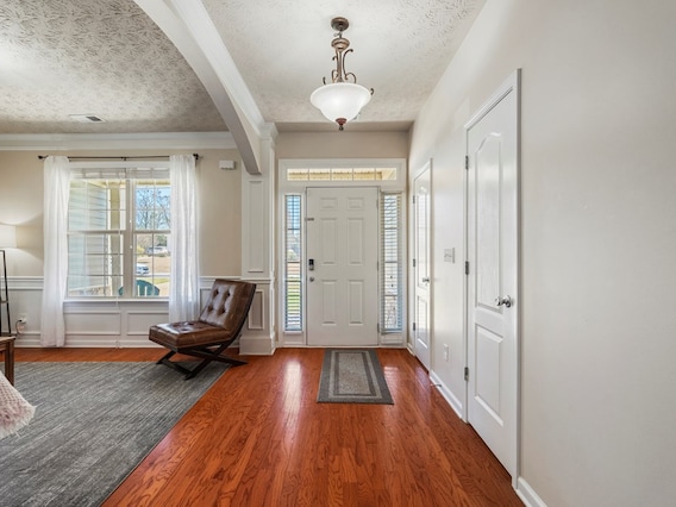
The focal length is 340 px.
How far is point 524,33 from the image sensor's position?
5.34ft

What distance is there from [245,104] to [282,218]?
1.36m

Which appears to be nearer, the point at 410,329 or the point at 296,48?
the point at 296,48

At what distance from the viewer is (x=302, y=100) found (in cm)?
324

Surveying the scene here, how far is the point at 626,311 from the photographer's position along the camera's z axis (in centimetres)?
107

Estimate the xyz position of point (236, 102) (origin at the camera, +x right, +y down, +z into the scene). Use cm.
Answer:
(-87, -128, 288)

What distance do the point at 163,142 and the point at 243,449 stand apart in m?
3.64

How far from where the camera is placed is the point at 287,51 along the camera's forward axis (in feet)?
7.97

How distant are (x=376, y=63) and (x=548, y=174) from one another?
1701mm

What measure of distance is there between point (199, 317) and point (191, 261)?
659 millimetres

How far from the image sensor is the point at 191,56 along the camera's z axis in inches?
83.7

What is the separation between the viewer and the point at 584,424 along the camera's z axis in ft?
4.08

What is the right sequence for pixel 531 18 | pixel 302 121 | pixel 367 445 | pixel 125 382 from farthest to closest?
pixel 302 121 → pixel 125 382 → pixel 367 445 → pixel 531 18

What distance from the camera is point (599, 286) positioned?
1.18 m

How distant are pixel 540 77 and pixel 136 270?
4.38 meters

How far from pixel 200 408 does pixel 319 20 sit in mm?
2779

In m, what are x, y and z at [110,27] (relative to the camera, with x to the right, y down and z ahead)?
(-1.50, -1.48, 2.21)

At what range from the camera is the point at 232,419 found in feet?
7.75

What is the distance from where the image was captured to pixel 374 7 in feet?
6.57

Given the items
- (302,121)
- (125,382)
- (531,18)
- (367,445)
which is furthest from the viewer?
(302,121)

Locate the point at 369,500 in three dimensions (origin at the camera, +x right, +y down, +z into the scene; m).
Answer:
(0.14, 1.15, 1.60)

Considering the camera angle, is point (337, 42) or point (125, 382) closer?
point (337, 42)

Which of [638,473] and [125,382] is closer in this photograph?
[638,473]
